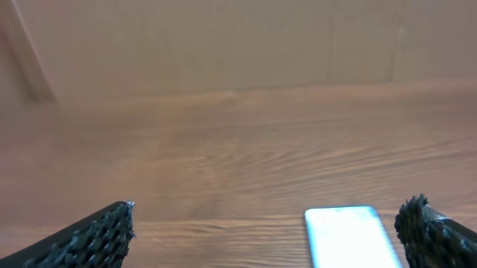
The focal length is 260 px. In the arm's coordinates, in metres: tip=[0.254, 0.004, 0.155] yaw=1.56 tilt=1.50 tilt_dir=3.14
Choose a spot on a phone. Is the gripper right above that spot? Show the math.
Phone: pixel (348, 239)
Where the gripper would land: below the image
Offset right in the image ≈ 0.086 m
Offset up in the image ≈ 0.107 m
Image right, in the arm's axes = (cos(yaw), sin(yaw)) = (cos(1.56), sin(1.56)) = (0.011, 1.000)
Image up, in the arm's axes = (-sin(yaw), cos(yaw)) = (-1.000, 0.011)
Move = offset right × image right + offset up × image up = 0.086 × (0.011, 1.000) + 0.107 × (-1.000, 0.011) = (-0.106, 0.087) m
New position = tip + move = (0.254, 0.004) + (-0.106, 0.087) = (0.148, 0.091) m
Length of the move = √((-0.106)² + 0.087²) = 0.137 m
Lined up (within 0.02 m)? 0.137 ≥ 0.02, so no
